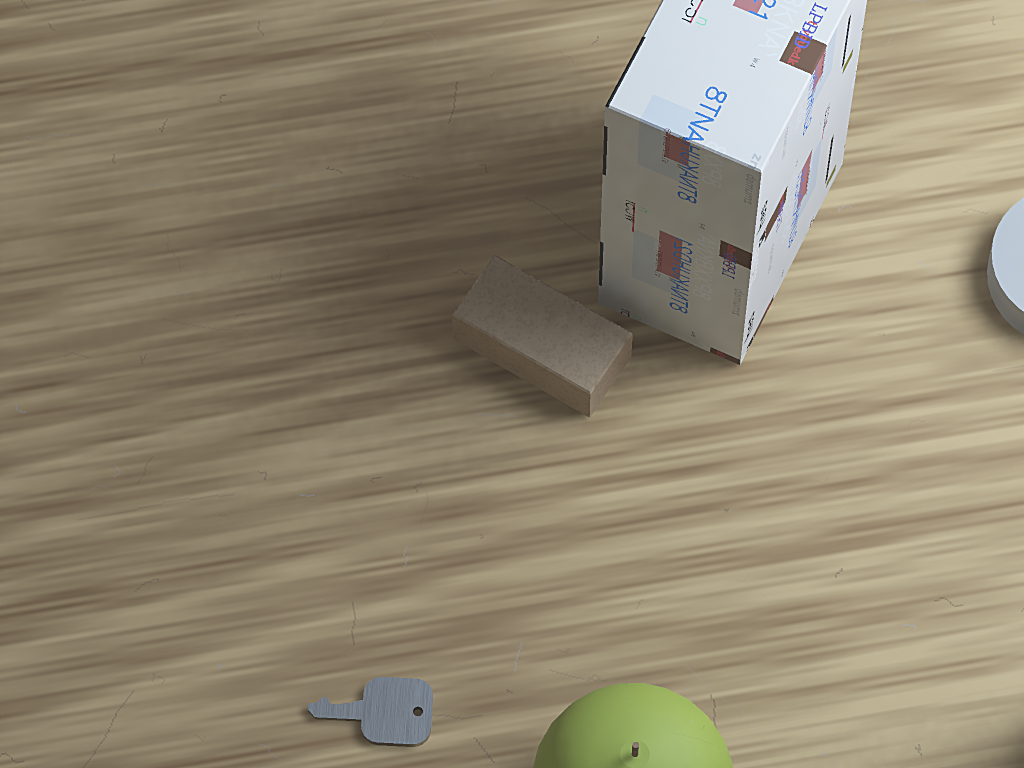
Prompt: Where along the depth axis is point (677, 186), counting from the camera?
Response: 156 cm.

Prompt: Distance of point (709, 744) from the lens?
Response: 155 cm.

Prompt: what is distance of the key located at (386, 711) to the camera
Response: 161 cm.

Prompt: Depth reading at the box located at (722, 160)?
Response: 153 cm.

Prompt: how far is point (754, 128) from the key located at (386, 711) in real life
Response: 28 cm.

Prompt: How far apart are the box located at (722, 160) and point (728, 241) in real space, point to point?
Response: 6 cm.

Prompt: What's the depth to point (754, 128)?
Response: 153 cm.

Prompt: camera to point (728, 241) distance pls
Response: 158 cm.

